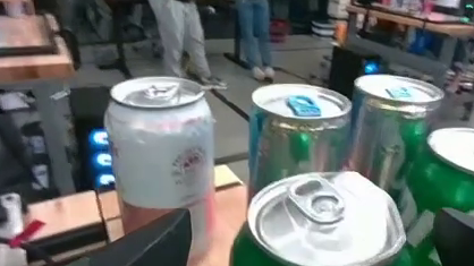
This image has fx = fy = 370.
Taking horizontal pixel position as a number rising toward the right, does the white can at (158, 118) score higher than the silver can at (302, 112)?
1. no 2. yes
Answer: 1
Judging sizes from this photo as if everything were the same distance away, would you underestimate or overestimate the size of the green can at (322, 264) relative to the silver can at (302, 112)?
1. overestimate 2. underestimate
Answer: 1
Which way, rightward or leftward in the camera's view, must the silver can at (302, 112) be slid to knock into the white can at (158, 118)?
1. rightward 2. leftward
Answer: 2
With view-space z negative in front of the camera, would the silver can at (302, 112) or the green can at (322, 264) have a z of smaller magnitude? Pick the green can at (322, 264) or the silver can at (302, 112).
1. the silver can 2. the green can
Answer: 2
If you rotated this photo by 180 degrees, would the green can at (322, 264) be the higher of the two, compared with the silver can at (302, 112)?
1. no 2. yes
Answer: 2
